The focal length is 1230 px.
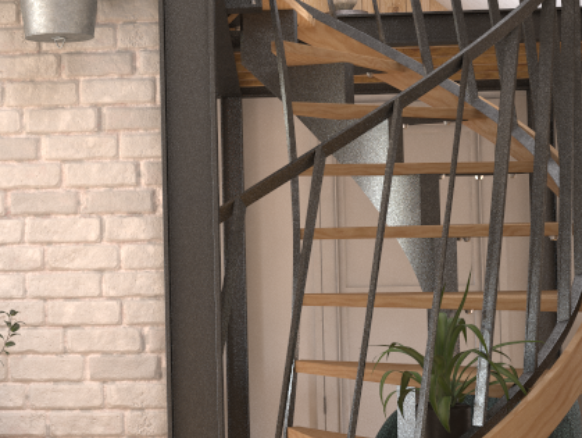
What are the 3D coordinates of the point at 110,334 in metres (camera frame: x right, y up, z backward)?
(-0.46, -0.30, -3.15)

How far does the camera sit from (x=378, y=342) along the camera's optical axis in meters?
7.91

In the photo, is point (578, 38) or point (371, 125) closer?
point (371, 125)

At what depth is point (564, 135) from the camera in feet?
12.9

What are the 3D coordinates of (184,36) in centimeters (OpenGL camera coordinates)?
(-27, 46, -311)

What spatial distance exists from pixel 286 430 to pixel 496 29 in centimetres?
159

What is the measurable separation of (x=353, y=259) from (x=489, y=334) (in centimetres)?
437

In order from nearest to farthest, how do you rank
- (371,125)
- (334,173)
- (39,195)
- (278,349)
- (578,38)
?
(39,195) < (371,125) < (578,38) < (334,173) < (278,349)

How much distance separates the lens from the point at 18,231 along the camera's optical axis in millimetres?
3147

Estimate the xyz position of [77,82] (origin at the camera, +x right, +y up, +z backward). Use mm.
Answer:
(-554, 353, -3147)

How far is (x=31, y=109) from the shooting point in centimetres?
314

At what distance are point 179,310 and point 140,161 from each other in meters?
0.40

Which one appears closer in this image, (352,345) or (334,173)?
(334,173)

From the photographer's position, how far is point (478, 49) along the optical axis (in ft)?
11.5

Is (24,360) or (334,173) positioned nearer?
(24,360)

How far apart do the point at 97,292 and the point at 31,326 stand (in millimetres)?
195

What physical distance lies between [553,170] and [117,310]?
80.5 inches

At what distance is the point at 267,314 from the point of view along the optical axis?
25.9 feet

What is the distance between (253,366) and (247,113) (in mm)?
1614

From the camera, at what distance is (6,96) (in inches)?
124

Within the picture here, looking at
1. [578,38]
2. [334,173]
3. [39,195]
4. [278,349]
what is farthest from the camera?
[278,349]

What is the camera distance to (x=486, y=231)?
4344 mm

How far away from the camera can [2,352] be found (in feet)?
10.3
